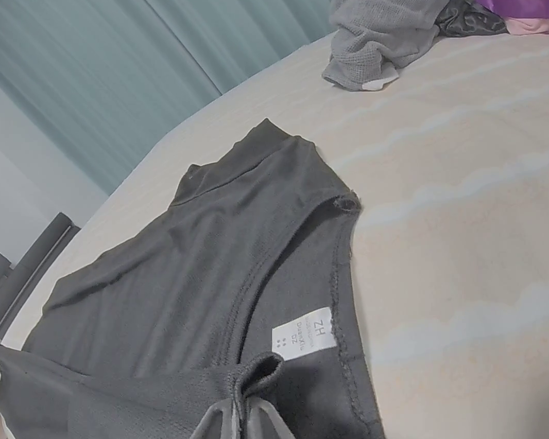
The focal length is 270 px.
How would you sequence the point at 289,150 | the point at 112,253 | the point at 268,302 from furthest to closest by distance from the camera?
the point at 112,253, the point at 289,150, the point at 268,302

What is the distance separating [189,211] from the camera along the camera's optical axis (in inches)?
11.33

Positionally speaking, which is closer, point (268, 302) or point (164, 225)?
point (268, 302)

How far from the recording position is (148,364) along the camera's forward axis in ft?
0.488

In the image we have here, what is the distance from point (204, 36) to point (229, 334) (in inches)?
66.07

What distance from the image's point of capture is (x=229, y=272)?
17.9 centimetres

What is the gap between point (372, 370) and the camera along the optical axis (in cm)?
9.5

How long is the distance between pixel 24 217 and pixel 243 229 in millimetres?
2527

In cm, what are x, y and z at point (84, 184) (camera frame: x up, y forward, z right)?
(39.7, 217.0, -178.4)

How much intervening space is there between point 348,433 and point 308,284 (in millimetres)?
75

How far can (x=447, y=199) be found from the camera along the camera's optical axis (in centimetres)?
13.8

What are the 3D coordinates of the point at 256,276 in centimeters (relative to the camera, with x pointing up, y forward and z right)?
(-3.5, 16.2, -1.1)

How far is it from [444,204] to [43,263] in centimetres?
252.8

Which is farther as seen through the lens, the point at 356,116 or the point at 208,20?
the point at 208,20

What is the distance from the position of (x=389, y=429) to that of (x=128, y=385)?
153 millimetres

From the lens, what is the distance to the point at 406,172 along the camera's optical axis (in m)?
0.171

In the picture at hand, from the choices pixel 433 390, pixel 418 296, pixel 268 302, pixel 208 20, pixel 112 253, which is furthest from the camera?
pixel 208 20

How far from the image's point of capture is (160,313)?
0.186 meters

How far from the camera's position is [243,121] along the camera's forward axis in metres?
0.512

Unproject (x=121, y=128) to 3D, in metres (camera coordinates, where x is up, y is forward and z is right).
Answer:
(0.738, 1.816, -1.140)

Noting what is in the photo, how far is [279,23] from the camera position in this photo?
1268 mm

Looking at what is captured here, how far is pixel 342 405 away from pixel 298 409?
18 millimetres

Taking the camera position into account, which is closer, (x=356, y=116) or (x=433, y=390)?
(x=433, y=390)
